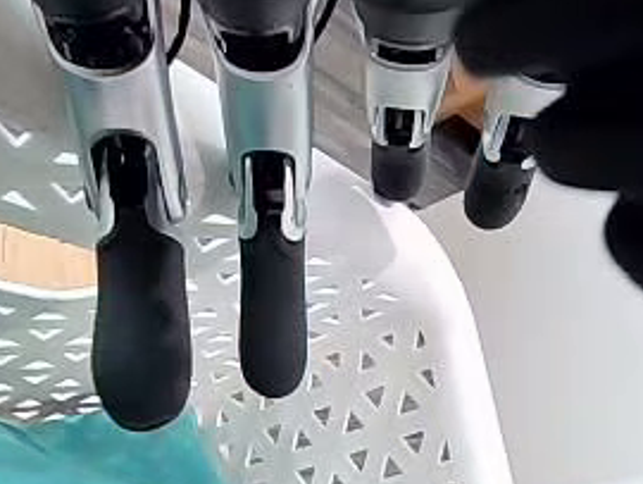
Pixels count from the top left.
How far away from the viewer does the spot at (356, 265) sit (cm)? Roughly is fine.
Answer: 19 centimeters
The spot at (210, 225) nearer to the lens than the spot at (148, 382)?
Answer: No
How far is the spot at (558, 108) from me, looking through this camera (cm)? Roughly is fine.
Answer: 6 centimeters
At what distance from the camera does the spot at (113, 60) appear (cm)? Roughly is fine.
Answer: 11 centimeters
what is distance of the spot at (225, 139) to the camera
Measure in cm. Roughly is fine.
Answer: 14 centimeters
how far apart the spot at (148, 382) and the spot at (132, 323)
Measure in cm. Roughly is fine.
Answer: 1 centimeter
